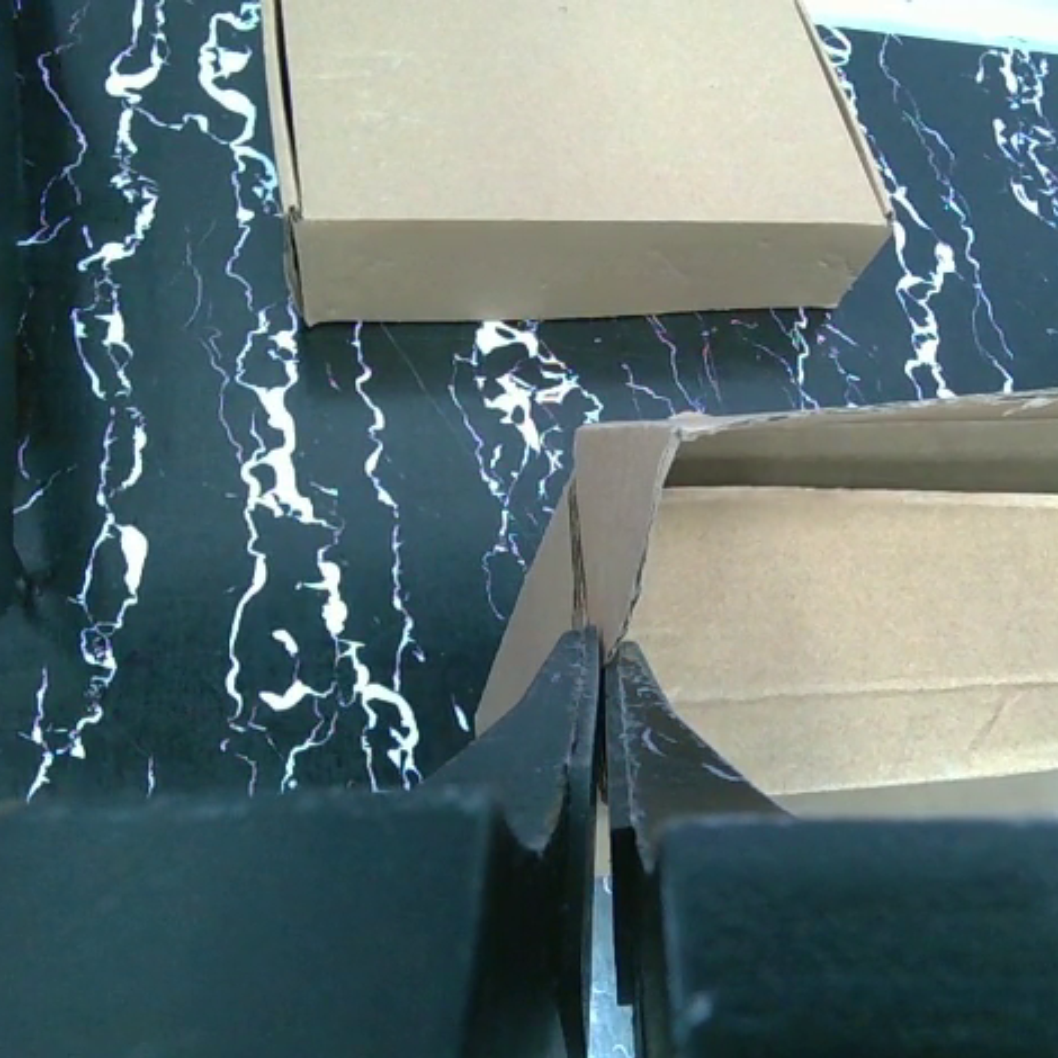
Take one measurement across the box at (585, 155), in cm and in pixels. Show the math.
True span ≈ 26.1 cm
Endpoints: (278, 162), (868, 150)
Span in pixels = √((868 - 278)² + (162 - 150)²) = 590 px
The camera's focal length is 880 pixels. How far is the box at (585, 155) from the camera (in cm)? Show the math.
Distance = focal length · true span / span in pixels = 880 · 26.1 / 590 = 38.9 cm
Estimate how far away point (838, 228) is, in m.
0.389
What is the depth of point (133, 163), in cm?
38.5
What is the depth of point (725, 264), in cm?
39.7
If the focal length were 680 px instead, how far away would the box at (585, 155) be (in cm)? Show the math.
Distance = focal length · true span / span in pixels = 680 · 26.1 / 590 = 30.1 cm
